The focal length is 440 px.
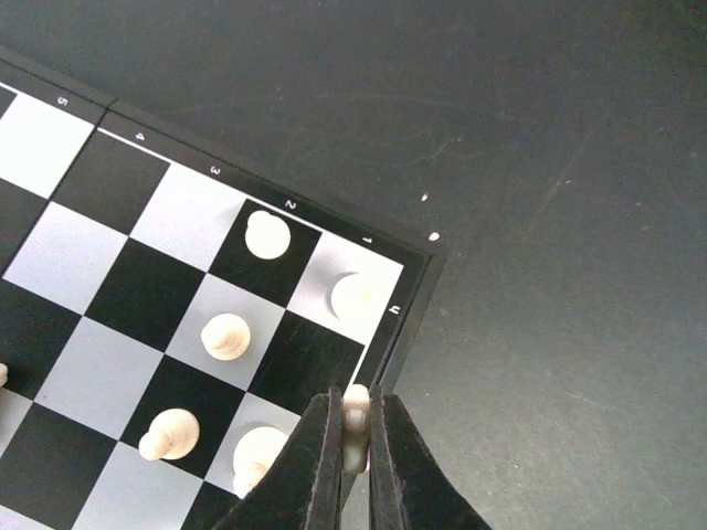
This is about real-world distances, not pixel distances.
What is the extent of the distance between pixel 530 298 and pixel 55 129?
198 mm

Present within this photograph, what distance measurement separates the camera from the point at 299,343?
0.154 m

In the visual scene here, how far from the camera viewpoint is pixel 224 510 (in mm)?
142

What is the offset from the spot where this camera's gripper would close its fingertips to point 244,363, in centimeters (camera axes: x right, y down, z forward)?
(-3.9, 0.0, 5.6)

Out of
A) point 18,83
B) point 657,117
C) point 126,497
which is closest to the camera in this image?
point 126,497

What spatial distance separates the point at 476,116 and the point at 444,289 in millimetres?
81

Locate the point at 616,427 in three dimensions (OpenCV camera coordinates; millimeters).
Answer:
(106, 65, 174)

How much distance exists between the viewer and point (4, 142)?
159 millimetres

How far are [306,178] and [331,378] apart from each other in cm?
8.3

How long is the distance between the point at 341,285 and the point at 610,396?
12.1cm

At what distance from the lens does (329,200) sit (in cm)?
16.5

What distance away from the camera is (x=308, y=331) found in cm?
15.5

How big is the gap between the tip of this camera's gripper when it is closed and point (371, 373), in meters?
0.059

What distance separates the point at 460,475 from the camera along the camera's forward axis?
0.545 ft

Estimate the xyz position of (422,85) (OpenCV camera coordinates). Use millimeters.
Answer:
(30, -82, 194)

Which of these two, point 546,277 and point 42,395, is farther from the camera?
point 546,277

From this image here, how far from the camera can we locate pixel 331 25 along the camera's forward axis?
19.6 centimetres

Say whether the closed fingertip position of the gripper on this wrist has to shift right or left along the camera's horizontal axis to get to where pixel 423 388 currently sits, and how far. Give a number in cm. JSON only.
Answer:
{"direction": "right", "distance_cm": 2.6}

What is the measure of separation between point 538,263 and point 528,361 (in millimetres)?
42

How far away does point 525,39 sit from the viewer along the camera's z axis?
0.203 metres

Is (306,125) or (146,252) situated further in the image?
(306,125)

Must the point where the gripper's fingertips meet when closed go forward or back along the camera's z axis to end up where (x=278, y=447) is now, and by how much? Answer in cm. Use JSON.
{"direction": "forward", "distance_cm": 4.6}

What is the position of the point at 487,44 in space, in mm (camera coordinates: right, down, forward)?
(62, -105, 201)

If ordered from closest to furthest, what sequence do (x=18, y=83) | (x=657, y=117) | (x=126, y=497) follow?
(x=126, y=497), (x=18, y=83), (x=657, y=117)

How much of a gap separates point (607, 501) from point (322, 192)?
0.541 feet

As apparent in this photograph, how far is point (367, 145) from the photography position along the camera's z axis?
0.614 feet

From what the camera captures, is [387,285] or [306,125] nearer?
[387,285]
